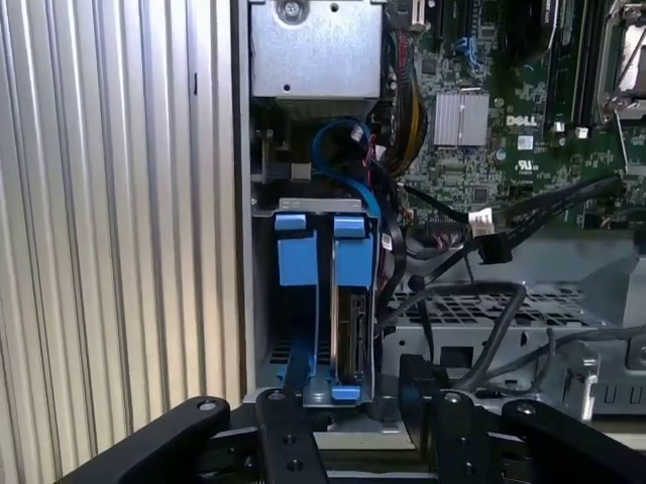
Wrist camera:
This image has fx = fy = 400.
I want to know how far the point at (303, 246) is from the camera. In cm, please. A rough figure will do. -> Approximately 22 centimetres.
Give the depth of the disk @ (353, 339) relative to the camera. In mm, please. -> Approximately 232 millimetres.
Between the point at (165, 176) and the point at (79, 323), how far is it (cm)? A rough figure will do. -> Approximately 17 centimetres.
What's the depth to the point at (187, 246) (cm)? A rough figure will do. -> Approximately 38 centimetres.
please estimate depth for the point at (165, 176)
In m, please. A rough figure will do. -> Approximately 0.37 metres.
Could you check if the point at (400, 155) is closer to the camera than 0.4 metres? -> Yes.
